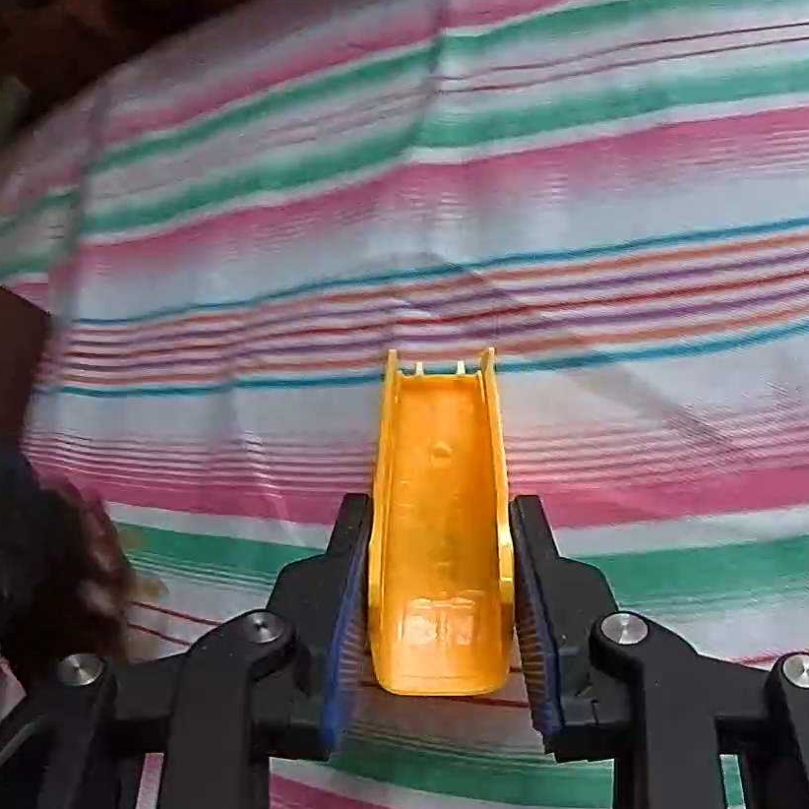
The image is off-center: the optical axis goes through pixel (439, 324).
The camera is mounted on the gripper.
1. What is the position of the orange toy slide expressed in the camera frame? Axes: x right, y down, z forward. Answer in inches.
(0.0, 1.8, 4.2)
